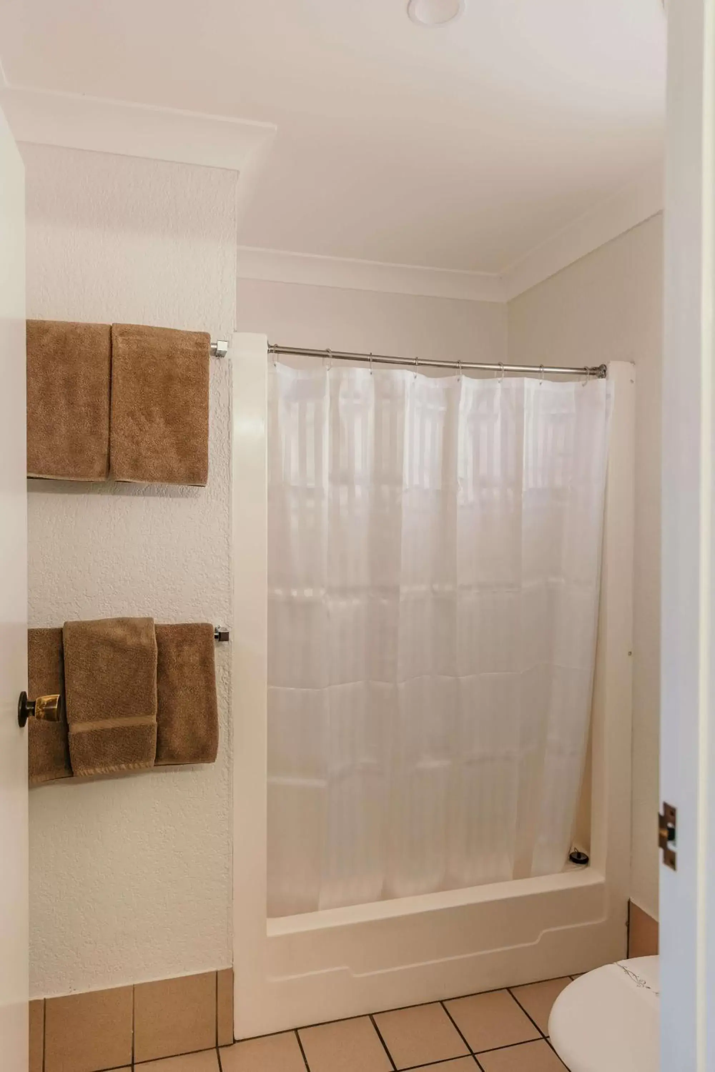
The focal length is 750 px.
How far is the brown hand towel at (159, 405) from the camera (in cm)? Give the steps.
Endpoints: (160, 327), (157, 484)
Actual size ≈ 35.9 cm
Size in pixels = √((160 - 157)² + (484 - 327)²) = 157 px
Depth = focal length · actual size / size in pixels = 750 · 35.9 / 157 = 171.5 cm
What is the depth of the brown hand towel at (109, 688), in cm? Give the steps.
Endpoints: (106, 619), (111, 774)
Actual size ≈ 35.2 cm
Size in pixels = √((111 - 106)² + (774 - 619)²) = 155 px
Depth = focal length · actual size / size in pixels = 750 · 35.2 / 155 = 170.3 cm
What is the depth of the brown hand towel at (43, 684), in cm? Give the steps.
Endpoints: (43, 629), (49, 782)
Actual size ≈ 34.4 cm
Size in pixels = √((49 - 43)² + (782 - 629)²) = 153 px
Depth = focal length · actual size / size in pixels = 750 · 34.4 / 153 = 168.6 cm
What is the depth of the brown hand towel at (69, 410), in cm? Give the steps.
Endpoints: (69, 322), (69, 481)
Actual size ≈ 35.1 cm
Size in pixels = 481 - 322 = 159 px
Depth = focal length · actual size / size in pixels = 750 · 35.1 / 159 = 165.6 cm
